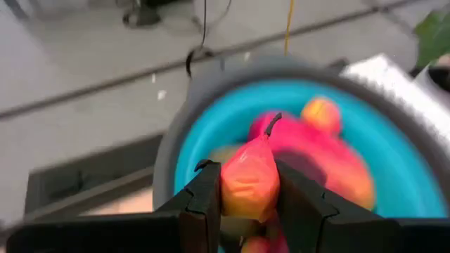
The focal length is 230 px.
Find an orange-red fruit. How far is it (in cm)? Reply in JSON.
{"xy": [250, 178], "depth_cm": 8.9}
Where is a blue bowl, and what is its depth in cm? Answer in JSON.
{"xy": [394, 165], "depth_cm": 17.7}
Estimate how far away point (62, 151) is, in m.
1.26
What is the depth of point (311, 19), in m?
1.98
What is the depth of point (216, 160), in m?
0.17
